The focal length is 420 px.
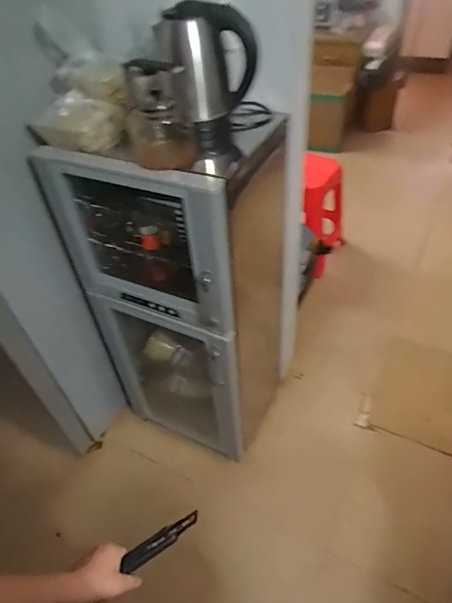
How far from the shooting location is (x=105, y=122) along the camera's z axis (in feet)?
2.846

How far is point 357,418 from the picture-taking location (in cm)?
165.3

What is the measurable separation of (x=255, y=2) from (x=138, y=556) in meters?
1.036

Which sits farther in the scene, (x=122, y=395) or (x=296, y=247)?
(x=122, y=395)

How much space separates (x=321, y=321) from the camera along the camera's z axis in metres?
2.159

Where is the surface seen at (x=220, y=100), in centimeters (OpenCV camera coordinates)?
(-1.1, -42.1, 89.0)

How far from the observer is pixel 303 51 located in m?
0.962

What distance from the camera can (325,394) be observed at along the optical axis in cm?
174.3

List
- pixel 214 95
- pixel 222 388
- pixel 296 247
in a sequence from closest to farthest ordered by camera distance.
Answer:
pixel 214 95 < pixel 222 388 < pixel 296 247

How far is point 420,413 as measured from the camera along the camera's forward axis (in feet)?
5.949

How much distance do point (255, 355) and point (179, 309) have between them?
0.593m

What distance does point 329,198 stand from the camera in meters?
2.119

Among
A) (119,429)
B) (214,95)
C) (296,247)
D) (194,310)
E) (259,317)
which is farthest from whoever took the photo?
(119,429)

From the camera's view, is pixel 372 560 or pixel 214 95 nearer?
pixel 214 95

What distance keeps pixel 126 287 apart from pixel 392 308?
1.406 metres

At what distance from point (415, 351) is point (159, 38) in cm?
165.1

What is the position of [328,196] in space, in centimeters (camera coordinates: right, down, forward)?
(51.2, -52.2, 211.8)

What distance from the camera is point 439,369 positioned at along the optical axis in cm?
184.8

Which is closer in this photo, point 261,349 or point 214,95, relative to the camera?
point 214,95

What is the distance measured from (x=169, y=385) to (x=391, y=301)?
1.184 metres

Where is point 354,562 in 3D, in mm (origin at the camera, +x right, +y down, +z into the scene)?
(400, 812, 1320)

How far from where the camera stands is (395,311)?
205.5 cm

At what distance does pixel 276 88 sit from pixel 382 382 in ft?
4.562
